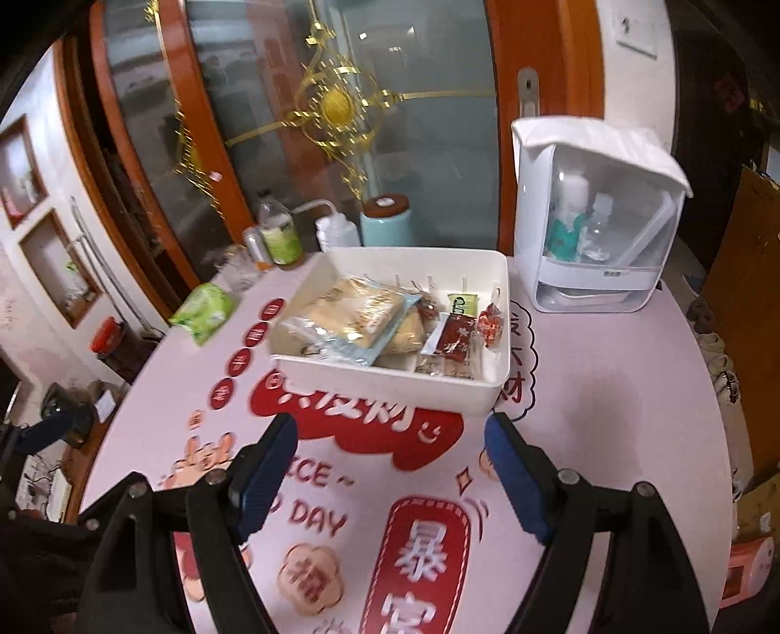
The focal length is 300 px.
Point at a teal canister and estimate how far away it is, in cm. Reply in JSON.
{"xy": [385, 219], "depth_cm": 49.7}
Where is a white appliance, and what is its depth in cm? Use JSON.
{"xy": [602, 194], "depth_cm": 30.3}
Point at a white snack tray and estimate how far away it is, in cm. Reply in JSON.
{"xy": [388, 265], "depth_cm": 51.5}
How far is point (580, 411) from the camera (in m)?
0.330
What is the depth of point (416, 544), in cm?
26.3
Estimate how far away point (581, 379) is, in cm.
36.1
